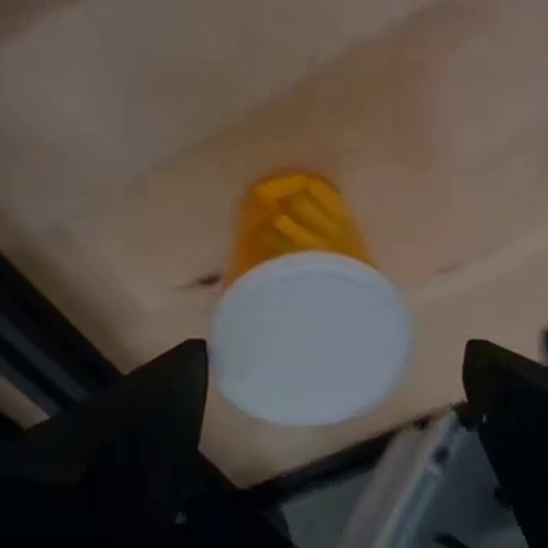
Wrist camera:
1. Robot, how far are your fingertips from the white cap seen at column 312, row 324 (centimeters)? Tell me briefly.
Straight-line range from the fingertips to the white cap seen at column 312, row 324: 1.1 cm.
